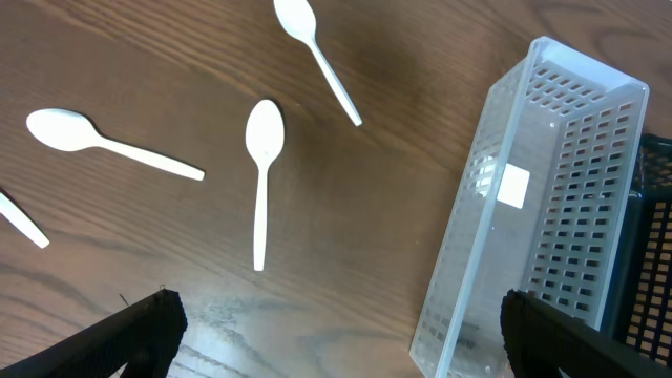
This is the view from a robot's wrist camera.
**What tool-frame translation puts the tip on the black basket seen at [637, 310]?
(A) left: 32.7 cm, then down: 20.9 cm, then forward: 20.4 cm
(B) right: 32.7 cm, then down: 20.9 cm, then forward: 20.4 cm
(C) right: 32.7 cm, then up: 20.9 cm, then forward: 20.4 cm
(D) left: 32.7 cm, then up: 20.9 cm, then forward: 20.4 cm**
B

**The distance from the gripper fingertips to the white spoon seen at [265, 134] is what?
(A) 27.5 cm
(B) 13.1 cm**
A

